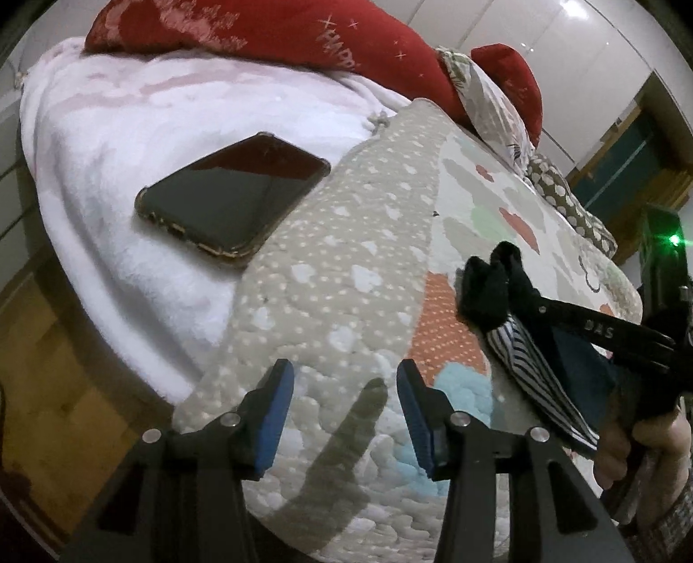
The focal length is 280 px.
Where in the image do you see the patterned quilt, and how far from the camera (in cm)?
(347, 271), 15.8 cm

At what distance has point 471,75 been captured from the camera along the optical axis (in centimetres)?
50.5

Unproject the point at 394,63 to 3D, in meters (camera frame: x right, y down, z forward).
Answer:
(0.105, -0.477, 0.457)

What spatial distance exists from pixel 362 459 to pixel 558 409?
0.546 ft

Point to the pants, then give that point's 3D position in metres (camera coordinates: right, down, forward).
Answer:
(527, 346), at (0.129, 0.045, 0.162)

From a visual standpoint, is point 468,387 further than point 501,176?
No

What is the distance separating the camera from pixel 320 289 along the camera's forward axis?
0.471 ft

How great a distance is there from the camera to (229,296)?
0.417 feet

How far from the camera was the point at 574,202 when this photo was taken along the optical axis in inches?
24.04

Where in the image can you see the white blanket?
[123,126]

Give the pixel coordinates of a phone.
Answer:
[233,200]

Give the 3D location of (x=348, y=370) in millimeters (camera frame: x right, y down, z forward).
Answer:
(1, 43, 130)

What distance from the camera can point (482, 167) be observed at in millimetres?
452

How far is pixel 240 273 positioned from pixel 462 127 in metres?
0.771

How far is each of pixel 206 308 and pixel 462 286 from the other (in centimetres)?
17.8

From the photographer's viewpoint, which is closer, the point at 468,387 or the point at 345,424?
the point at 345,424

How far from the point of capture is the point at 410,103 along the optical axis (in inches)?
18.79

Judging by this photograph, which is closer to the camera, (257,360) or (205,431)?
(205,431)

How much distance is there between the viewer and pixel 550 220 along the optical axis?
492 millimetres

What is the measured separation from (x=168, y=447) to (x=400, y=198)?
247 millimetres

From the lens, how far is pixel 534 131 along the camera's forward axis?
76.5 cm
